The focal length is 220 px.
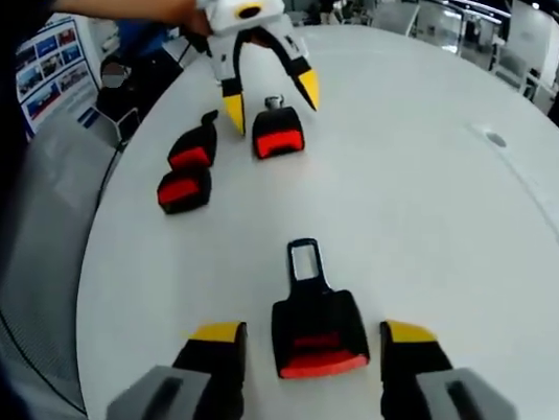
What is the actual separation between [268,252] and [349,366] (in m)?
0.099

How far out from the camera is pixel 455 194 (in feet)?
0.518

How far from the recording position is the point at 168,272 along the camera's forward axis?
16.8 centimetres

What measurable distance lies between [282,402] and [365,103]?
346 millimetres

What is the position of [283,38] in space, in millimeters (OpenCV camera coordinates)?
(-2, -194, 193)

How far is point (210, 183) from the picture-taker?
21.4 centimetres

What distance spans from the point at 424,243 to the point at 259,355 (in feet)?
0.468

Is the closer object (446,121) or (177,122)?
(446,121)

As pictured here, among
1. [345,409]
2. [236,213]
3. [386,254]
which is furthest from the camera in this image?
[236,213]

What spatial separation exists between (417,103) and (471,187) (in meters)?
0.178

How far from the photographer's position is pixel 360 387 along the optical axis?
3.65 inches

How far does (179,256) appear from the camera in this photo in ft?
0.576

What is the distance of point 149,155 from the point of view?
0.304m

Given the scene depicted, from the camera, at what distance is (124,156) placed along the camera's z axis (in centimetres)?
33.9

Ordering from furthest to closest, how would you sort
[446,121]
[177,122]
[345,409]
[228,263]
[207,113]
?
[177,122]
[207,113]
[446,121]
[228,263]
[345,409]

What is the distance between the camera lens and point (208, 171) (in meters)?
0.214

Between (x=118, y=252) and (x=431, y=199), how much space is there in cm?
32.1

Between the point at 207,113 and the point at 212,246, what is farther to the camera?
the point at 207,113

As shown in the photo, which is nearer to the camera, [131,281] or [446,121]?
[131,281]

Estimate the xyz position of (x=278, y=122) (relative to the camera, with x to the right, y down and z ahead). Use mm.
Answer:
(-3, -89, 214)

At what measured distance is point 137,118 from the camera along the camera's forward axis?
4.701ft

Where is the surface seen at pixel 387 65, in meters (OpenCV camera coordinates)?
(0.239, -0.351, 0.393)

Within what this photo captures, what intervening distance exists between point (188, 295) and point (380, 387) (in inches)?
5.91
